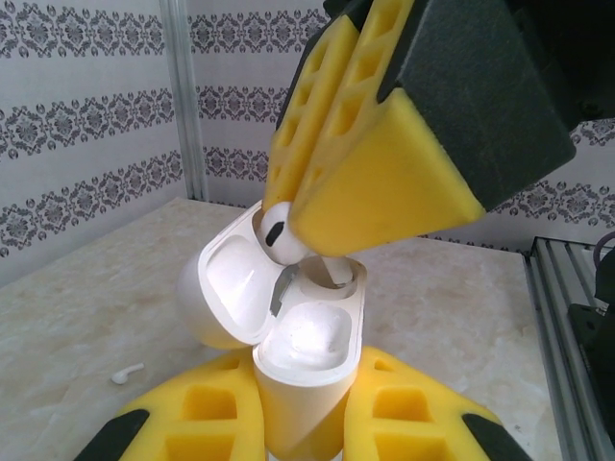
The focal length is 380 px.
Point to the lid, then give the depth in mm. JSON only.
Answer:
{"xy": [231, 288], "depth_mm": 77}

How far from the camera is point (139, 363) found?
16.11 inches

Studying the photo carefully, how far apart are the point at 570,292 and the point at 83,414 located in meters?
0.611

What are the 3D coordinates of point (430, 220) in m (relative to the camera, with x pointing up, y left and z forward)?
(0.003, -0.028, 0.081)

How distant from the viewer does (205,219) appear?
0.759m

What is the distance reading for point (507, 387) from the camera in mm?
375

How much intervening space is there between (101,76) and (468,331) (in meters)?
0.705

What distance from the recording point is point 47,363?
0.409 metres

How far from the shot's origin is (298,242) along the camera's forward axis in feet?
0.299

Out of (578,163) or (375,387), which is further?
(578,163)

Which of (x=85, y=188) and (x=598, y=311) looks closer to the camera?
(x=598, y=311)

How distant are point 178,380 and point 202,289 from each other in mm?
20

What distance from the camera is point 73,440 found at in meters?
0.329

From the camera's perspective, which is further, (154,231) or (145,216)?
(145,216)

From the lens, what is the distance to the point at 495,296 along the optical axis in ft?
1.688

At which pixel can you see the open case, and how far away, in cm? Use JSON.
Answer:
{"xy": [307, 370], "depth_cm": 7.4}

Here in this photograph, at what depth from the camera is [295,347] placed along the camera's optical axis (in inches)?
3.16

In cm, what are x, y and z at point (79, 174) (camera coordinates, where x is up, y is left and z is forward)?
(10.3, 38.3, 64.8)

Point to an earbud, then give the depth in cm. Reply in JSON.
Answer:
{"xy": [274, 230], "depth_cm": 9.1}

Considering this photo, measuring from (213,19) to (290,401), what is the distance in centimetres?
83.1
